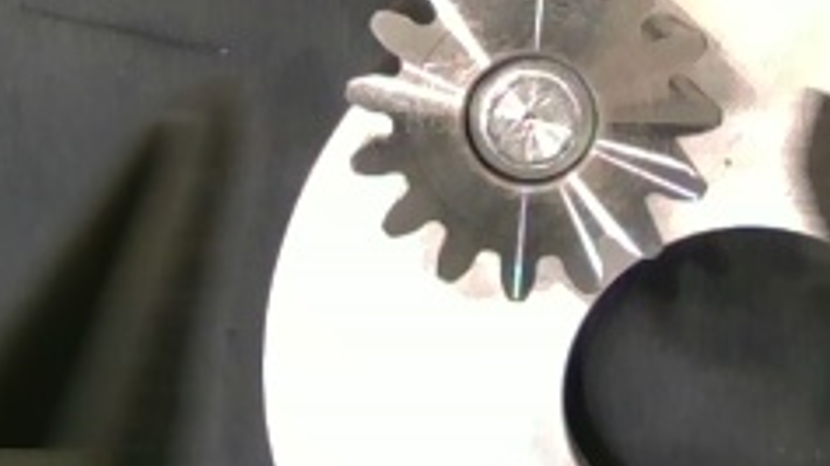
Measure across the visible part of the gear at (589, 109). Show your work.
Physical size ≈ 3.8 cm
Edges: (390, 128), (707, 98)
Size in the image = √((707 − 390)² + (128 − 98)²) = 318 px
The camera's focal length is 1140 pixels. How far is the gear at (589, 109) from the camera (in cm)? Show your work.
Distance from the camera = focal length × physical size ÷ size in the image = 1140 × 3.8 ÷ 318 = 13.6 cm
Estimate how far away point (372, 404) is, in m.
0.164
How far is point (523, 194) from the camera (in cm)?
13.4
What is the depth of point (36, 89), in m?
0.166
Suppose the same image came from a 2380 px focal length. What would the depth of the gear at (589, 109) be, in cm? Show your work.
Distance from the camera = focal length × physical size ÷ size in the image = 2380 × 3.8 ÷ 318 = 28.4 cm
